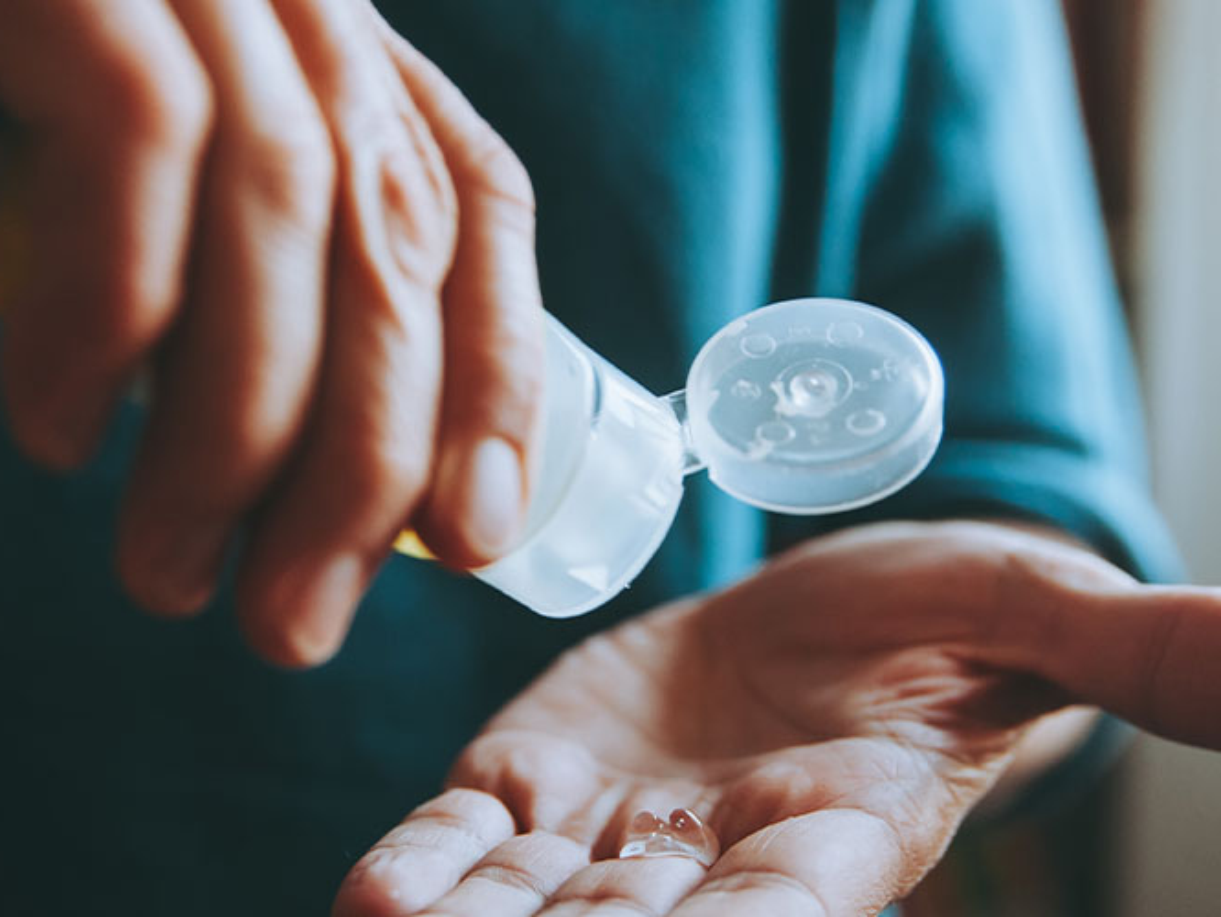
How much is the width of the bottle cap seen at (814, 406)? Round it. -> 3 centimetres.
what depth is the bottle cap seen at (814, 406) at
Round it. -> 20 centimetres.
